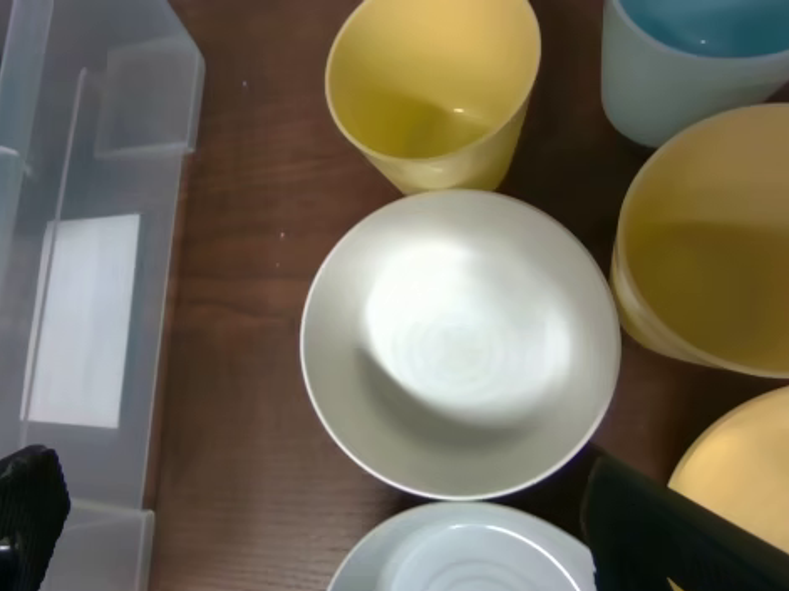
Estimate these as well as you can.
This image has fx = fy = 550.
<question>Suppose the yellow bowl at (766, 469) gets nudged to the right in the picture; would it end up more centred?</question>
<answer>No</answer>
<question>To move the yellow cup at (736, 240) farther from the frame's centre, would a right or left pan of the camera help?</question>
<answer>Left</answer>
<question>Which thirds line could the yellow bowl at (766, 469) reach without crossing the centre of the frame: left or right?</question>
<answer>Right</answer>
